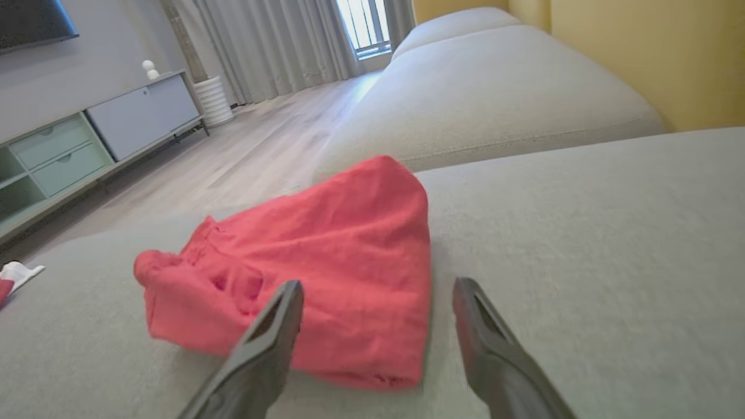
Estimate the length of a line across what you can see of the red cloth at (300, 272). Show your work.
Actual size ~ 16.4 cm
Edge pixels: (135, 272), (430, 272)
Size in the image = 430 - 135 = 295 px
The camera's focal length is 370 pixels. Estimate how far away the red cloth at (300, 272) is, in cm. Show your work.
Depth = focal length * actual size / size in the image = 370 * 16.4 / 295 = 20.6 cm
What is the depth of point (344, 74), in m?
3.533
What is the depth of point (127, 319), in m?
0.302
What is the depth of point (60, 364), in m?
0.281
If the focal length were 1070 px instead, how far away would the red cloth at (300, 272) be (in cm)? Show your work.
Depth = focal length * actual size / size in the image = 1070 * 16.4 / 295 = 59.5 cm
